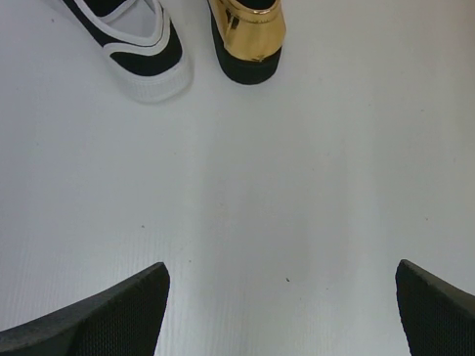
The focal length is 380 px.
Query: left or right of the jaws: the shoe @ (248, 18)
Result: left
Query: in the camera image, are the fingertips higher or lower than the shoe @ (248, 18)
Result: lower
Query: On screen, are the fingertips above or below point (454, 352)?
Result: above
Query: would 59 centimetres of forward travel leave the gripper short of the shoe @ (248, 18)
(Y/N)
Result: N
